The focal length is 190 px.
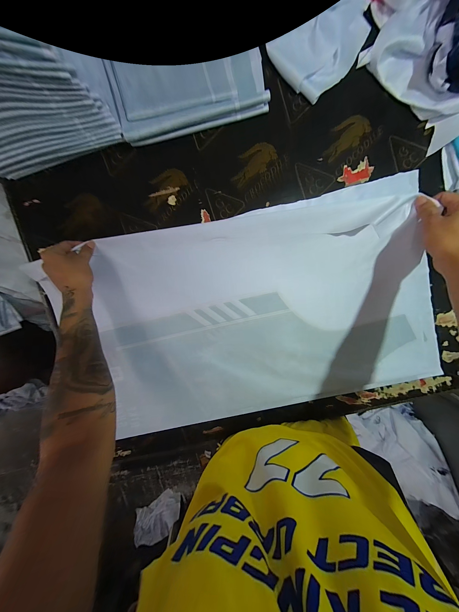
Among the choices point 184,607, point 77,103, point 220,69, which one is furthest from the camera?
point 220,69

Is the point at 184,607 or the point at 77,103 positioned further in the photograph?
the point at 77,103

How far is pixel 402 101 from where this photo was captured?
0.384m

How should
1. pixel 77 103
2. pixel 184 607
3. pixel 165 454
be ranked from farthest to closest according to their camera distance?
pixel 165 454 → pixel 77 103 → pixel 184 607

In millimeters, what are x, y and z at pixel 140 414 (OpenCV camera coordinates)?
(-218, 264, 472)

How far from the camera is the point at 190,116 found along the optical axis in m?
0.392

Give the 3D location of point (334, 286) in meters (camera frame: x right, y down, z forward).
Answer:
(0.229, -0.043, 0.424)

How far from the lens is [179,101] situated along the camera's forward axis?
15.13 inches

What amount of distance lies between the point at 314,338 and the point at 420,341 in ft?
0.772

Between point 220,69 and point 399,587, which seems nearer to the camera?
point 399,587

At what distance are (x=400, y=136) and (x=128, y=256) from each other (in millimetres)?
633

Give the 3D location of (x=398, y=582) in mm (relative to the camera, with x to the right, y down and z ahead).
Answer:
(123, 201, 141)

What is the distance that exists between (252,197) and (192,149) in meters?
0.161

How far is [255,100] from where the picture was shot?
0.375 m

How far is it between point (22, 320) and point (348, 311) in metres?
0.887

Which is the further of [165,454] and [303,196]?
[165,454]

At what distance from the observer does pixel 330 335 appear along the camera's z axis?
1.432 ft

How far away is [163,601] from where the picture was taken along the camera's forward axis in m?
0.144

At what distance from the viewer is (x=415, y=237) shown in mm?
387

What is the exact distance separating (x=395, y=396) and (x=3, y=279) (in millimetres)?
1020

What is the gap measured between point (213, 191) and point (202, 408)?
49.4 cm

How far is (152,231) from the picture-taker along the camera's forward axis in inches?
16.96

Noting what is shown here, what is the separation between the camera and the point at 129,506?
129.1cm
